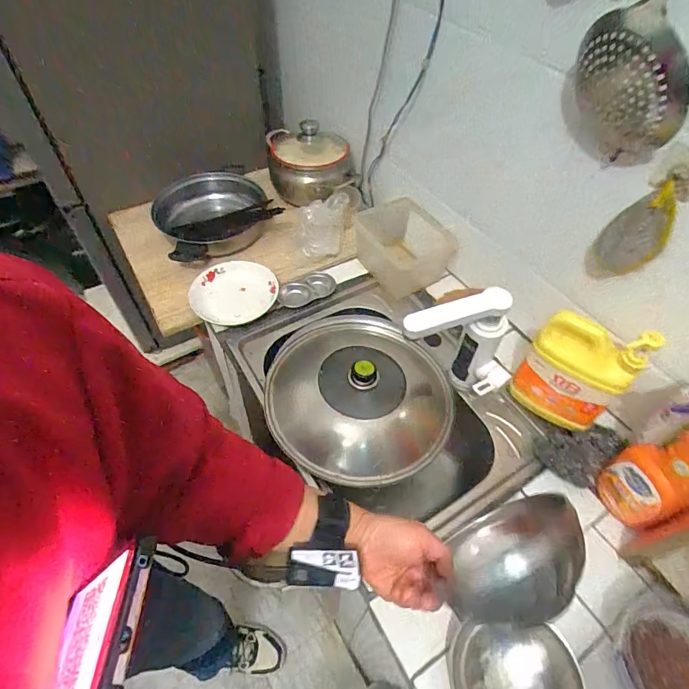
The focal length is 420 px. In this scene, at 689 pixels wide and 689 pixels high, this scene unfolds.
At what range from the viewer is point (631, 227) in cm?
60.3

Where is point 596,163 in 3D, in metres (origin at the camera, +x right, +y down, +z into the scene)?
(0.371, -0.266, 0.617)

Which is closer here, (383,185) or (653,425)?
(653,425)

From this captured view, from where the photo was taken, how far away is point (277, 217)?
1009mm

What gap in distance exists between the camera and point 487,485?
0.711 m

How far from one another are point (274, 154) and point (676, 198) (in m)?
0.879

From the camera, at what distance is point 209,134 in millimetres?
1098

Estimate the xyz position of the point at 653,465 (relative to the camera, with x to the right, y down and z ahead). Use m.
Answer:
(0.430, 0.168, 0.584)

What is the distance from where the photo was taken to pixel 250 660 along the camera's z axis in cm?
107.1

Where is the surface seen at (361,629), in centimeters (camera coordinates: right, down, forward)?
(4.7, 77.9, 114.5)

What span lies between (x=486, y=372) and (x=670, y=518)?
322mm

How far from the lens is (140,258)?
0.942 metres

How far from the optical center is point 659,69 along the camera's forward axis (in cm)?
45.9

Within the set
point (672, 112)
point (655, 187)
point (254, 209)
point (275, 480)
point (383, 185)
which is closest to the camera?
point (275, 480)

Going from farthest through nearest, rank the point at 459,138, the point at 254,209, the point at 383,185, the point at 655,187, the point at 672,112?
1. the point at 383,185
2. the point at 459,138
3. the point at 254,209
4. the point at 655,187
5. the point at 672,112

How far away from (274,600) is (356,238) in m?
1.047

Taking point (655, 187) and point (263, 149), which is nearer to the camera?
point (655, 187)

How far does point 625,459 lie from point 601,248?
0.322 m

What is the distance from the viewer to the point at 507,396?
0.799 meters

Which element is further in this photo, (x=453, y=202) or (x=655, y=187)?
(x=453, y=202)

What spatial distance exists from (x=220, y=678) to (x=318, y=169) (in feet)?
4.294

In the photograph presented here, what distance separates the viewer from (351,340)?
83.6cm
